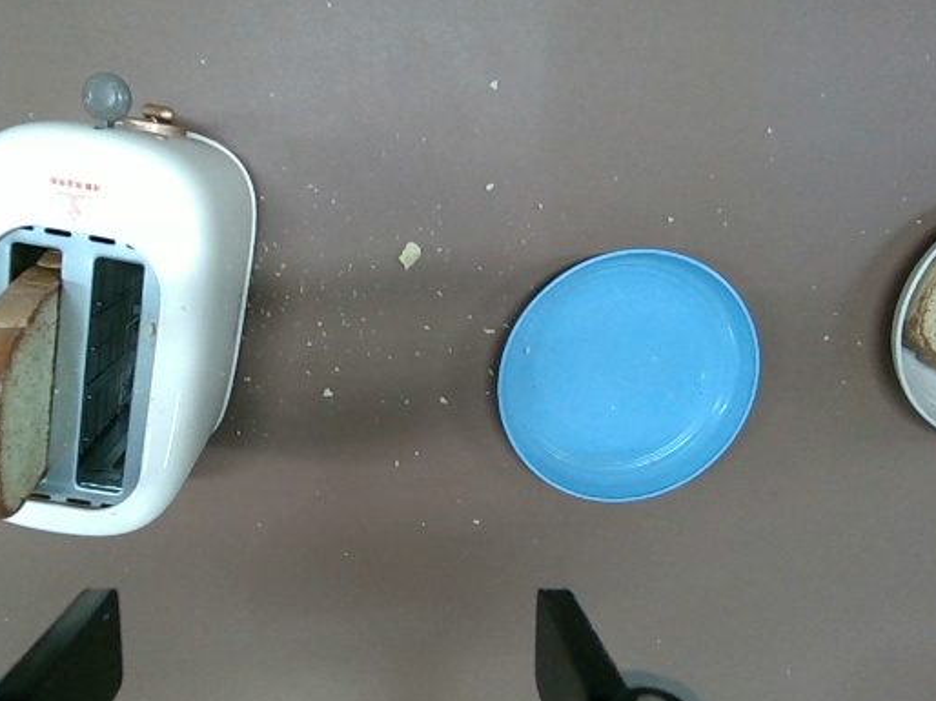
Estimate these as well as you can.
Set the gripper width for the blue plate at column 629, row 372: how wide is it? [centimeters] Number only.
19.9

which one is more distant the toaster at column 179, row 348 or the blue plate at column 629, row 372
blue plate

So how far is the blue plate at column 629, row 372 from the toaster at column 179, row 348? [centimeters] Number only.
34.8

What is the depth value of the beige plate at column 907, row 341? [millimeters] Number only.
536

